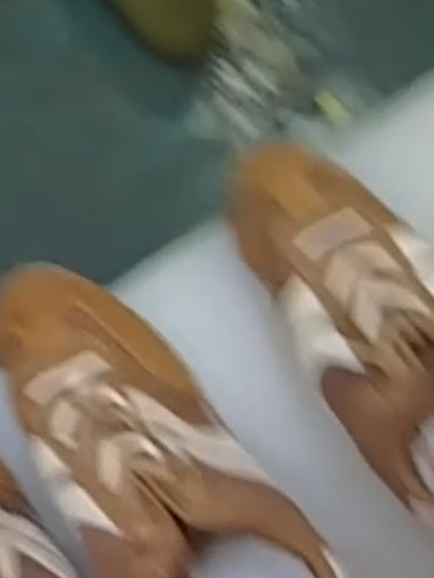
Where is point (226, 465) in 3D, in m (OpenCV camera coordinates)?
(0.004, 0.088, 0.485)

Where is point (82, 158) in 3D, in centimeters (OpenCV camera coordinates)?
(-8.7, -8.5, 61.1)

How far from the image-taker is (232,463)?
0.49m

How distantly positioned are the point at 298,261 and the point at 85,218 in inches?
6.46

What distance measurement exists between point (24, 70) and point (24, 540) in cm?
32.0

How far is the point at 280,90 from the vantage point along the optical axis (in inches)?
25.15

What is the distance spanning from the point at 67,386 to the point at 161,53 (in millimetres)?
253

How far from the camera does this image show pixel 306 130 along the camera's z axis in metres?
0.63

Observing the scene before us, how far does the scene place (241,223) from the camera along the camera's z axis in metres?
0.53

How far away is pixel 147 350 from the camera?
0.50m

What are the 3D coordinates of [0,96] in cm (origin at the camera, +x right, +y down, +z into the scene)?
(-14.5, -12.9, 62.6)

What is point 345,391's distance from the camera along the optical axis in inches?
19.08

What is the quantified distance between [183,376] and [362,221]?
125 millimetres

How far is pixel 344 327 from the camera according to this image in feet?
1.60

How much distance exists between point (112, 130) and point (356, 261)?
0.638 ft

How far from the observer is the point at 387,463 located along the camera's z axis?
1.526 feet

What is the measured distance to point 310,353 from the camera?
0.50 metres
